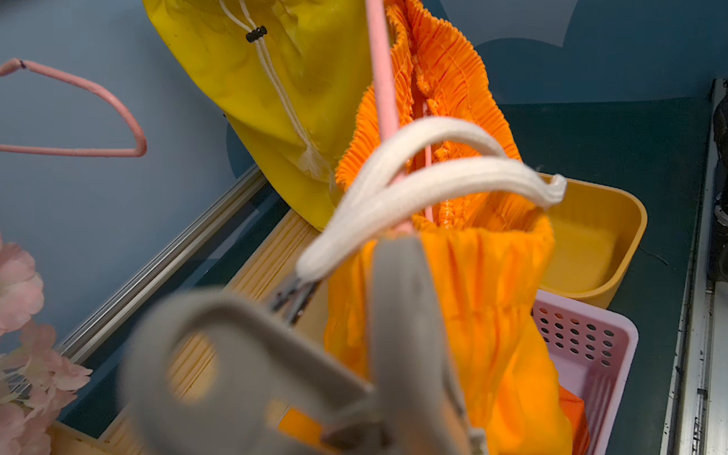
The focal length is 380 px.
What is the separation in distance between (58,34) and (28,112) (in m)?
0.099

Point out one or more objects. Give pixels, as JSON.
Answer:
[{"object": "grey clothespin", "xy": [408, 335]}]

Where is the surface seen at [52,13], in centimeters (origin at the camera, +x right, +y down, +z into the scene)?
(-37.1, -24.6, 54.5)

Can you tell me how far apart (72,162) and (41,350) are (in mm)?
402

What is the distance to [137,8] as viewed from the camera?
607mm

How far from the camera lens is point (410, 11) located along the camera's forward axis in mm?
168

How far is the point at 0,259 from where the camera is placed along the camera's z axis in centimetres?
22.7

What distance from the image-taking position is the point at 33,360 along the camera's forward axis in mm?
264

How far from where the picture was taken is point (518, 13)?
672 mm

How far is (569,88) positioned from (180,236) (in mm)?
752

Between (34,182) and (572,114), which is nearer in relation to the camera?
(34,182)

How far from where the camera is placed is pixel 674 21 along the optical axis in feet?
1.746

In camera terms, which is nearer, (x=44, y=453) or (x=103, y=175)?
(x=44, y=453)

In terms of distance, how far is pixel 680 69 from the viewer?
0.564 meters

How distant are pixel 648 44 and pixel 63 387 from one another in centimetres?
82.2

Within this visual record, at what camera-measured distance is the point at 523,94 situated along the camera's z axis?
770mm

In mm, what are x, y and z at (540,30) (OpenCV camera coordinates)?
(331, -342, 668)

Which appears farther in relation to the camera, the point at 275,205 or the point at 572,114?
the point at 275,205
